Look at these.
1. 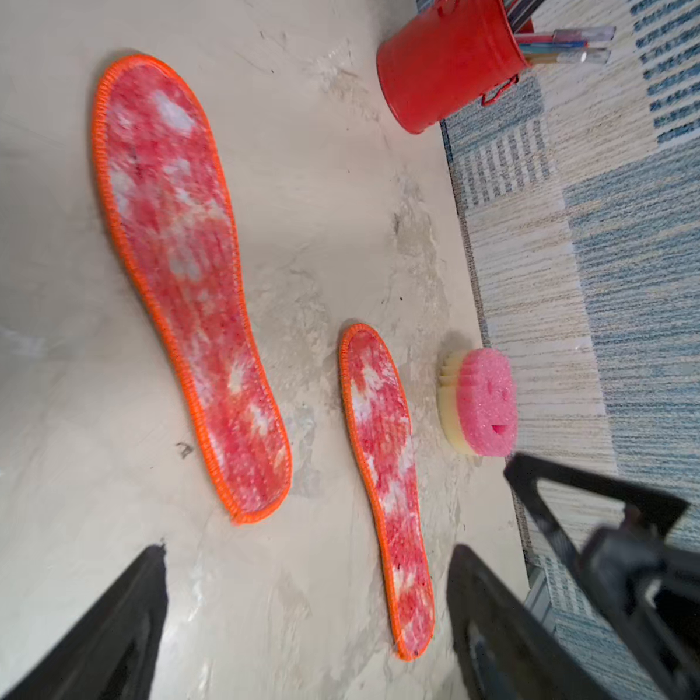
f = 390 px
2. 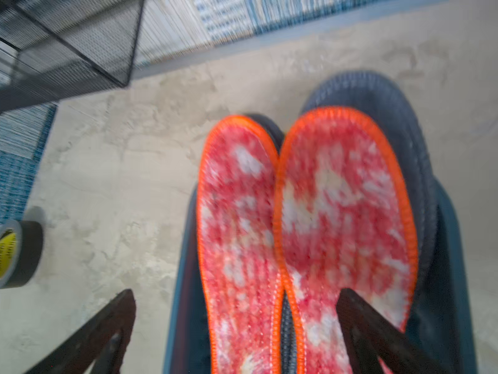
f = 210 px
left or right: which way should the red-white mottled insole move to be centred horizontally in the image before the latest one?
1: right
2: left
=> 1
